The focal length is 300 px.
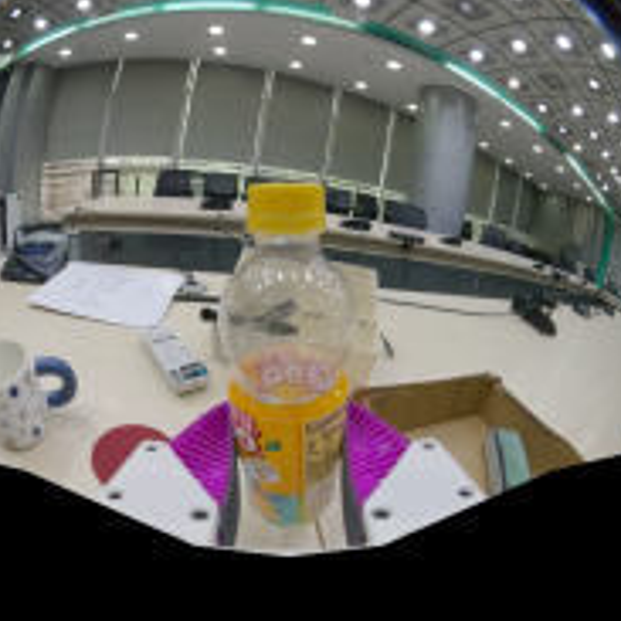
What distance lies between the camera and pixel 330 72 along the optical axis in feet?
12.45

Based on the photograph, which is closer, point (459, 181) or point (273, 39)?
point (273, 39)

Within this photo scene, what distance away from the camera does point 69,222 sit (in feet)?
4.27

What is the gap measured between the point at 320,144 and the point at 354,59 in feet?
6.66

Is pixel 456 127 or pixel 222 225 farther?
pixel 456 127

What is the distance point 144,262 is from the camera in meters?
1.64

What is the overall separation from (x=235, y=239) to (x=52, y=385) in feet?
5.44

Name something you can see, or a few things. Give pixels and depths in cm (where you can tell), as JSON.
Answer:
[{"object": "white mug", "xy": [15, 391]}, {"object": "clear plastic bottle", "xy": [290, 344]}, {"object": "beige table", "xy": [453, 344], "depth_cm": 55.0}, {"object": "cardboard box", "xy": [469, 425], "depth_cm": 32.8}]

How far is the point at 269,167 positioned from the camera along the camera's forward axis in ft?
15.95

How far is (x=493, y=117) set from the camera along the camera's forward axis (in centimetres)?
356.9

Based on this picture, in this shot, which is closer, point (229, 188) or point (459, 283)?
point (459, 283)

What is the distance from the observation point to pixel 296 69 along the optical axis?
12.516ft

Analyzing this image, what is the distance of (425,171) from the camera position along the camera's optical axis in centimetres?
376.7

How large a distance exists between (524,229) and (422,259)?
940.3 cm

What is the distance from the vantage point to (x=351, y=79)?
12.932 feet

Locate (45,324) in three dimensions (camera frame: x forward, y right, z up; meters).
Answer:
(0.336, -0.429, -0.034)

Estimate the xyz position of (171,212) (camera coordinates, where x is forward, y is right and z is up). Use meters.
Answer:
(1.537, -0.812, 0.570)

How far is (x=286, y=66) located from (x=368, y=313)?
5239mm
